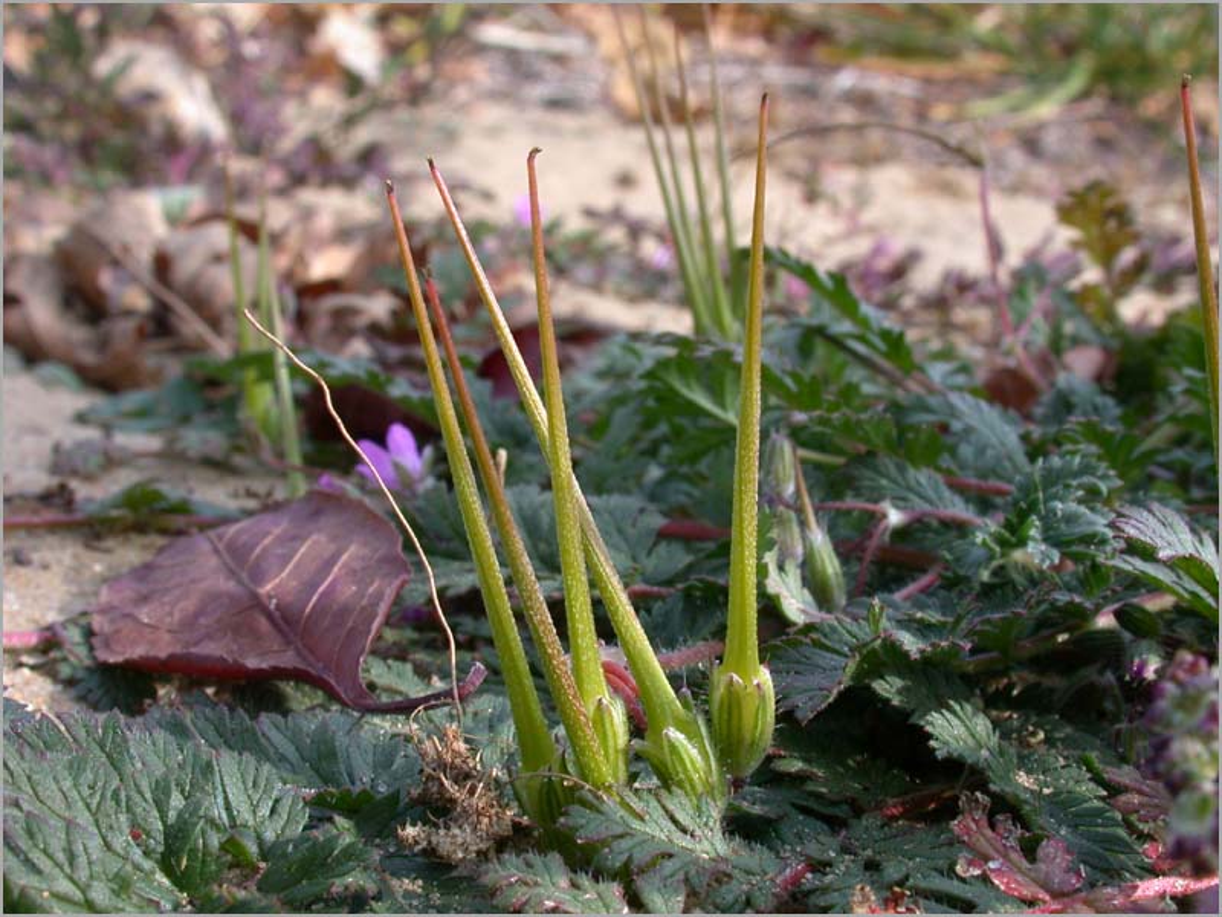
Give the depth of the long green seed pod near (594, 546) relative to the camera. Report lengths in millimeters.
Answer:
Depth: 127 mm.
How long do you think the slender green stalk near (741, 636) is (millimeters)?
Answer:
About 40 mm, I think.
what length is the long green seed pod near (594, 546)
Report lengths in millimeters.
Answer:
Probably 41 mm.
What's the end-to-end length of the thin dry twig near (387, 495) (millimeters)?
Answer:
That's around 28 mm.
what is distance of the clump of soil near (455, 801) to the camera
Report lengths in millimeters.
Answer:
About 132 mm.
